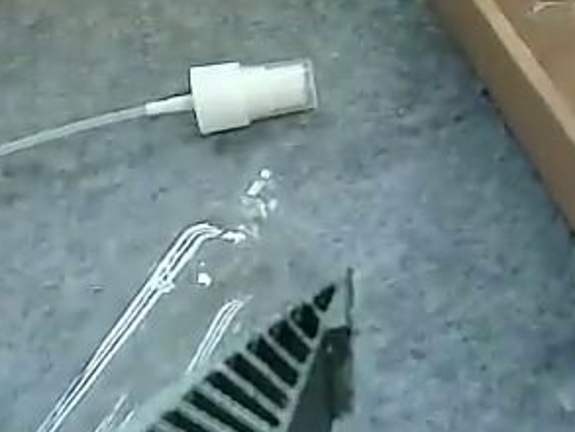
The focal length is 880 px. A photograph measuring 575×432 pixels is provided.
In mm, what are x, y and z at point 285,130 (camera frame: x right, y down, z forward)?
(-1, -29, 302)

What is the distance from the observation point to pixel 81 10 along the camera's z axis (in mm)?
357

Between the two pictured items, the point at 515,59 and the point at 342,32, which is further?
the point at 342,32

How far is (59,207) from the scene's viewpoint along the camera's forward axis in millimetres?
302

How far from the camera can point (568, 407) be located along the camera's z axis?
228 millimetres

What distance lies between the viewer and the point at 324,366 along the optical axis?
12.1 centimetres

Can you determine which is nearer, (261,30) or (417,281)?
(417,281)

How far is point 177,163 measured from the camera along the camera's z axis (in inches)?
11.91

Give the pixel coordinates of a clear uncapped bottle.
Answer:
[152, 317]

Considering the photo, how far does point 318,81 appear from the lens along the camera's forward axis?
31.2 cm

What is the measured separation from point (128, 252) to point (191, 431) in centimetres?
18.9

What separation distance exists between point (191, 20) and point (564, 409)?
20.2cm

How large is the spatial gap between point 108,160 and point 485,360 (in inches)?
5.77

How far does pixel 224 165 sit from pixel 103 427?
9.1 cm

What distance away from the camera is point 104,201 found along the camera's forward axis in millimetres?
299

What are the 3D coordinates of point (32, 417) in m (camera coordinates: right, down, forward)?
(-0.070, 0.056, 0.260)

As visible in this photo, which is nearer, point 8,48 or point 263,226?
point 263,226

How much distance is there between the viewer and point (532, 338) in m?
0.24
